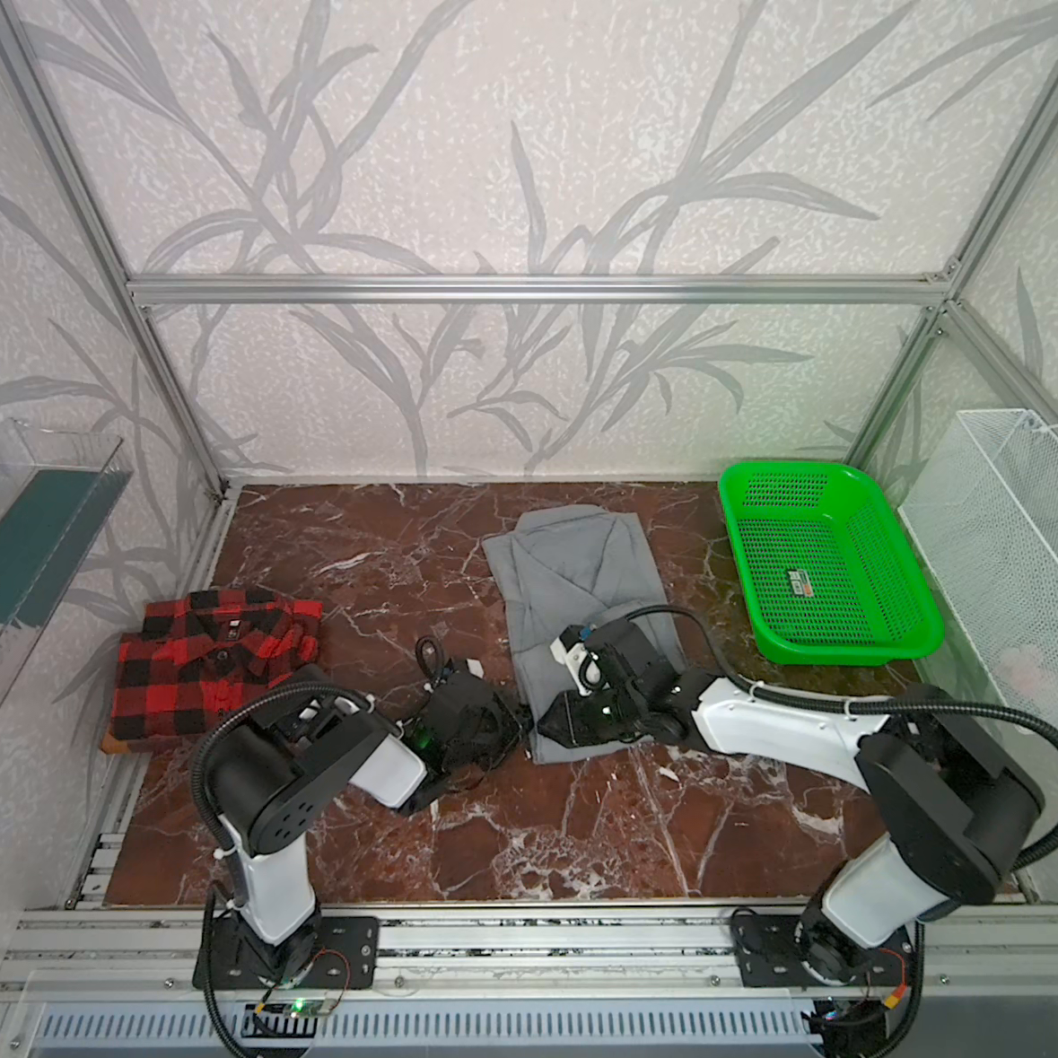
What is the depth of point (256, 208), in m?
0.901
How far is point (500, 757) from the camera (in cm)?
85.9
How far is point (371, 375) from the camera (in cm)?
111.1
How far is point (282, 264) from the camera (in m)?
0.962
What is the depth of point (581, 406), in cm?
117.5
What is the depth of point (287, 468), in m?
1.274
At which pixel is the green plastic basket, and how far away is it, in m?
(832, 573), 1.111 m
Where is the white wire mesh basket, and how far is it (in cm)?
(1040, 610), 81.7 cm
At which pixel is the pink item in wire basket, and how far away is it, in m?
(1019, 668), 0.758 m
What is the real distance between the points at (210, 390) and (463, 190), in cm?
55.3
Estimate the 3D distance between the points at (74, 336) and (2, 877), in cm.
67.4
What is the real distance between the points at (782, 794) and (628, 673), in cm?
33.9
